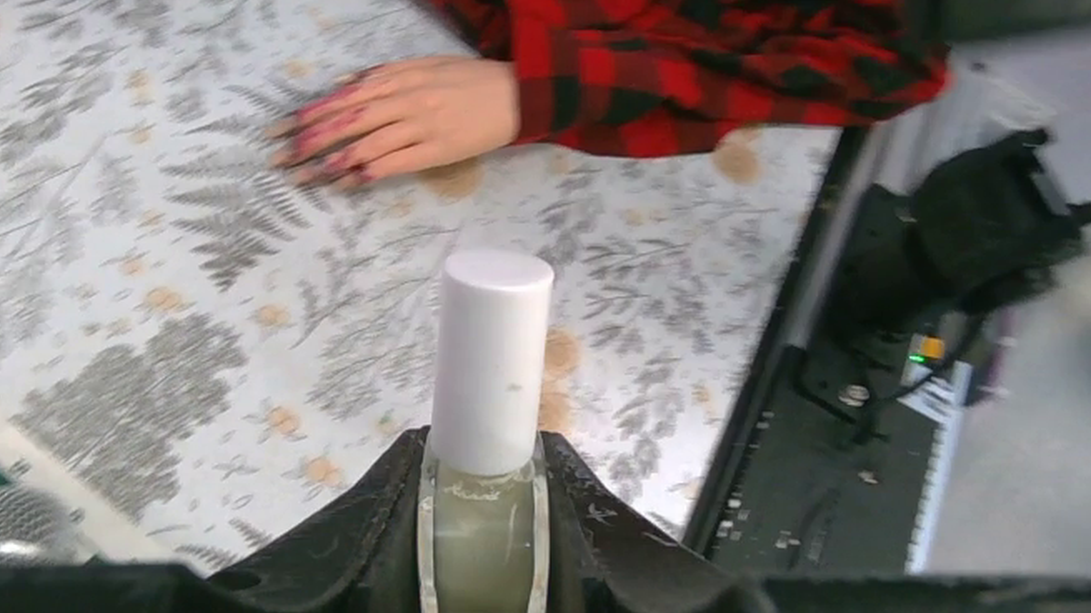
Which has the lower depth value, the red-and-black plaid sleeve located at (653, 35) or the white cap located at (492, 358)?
white cap
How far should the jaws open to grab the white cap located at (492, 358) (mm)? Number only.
15
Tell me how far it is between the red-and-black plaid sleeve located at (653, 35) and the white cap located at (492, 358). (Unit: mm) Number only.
476
